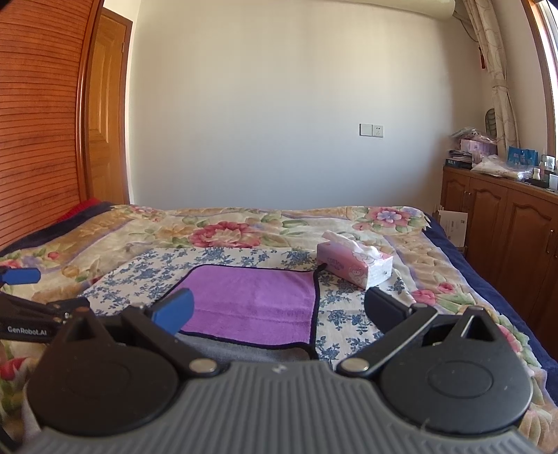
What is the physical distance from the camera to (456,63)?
1.377 m

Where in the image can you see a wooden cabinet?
[506,227]

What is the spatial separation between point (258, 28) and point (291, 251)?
1779mm

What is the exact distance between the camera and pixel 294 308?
43.6 cm

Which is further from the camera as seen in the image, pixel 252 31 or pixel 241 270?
pixel 252 31

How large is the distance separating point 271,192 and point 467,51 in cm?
208.9

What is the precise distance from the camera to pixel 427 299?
485 millimetres

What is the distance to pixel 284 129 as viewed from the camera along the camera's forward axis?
175.1 centimetres

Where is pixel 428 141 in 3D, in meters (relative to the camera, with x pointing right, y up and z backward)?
(1.107, 0.658, -1.628)

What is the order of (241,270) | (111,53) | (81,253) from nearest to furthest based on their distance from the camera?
1. (241,270)
2. (81,253)
3. (111,53)

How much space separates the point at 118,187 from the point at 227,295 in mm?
1922

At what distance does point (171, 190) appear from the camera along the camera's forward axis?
1984mm

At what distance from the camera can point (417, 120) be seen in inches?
62.88

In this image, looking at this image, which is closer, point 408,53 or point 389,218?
point 389,218

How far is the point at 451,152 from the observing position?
1.567 meters

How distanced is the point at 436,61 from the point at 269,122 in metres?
1.433

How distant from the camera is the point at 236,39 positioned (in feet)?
5.116

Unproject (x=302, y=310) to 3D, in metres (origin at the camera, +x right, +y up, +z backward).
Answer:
(0.038, -0.140, -0.430)
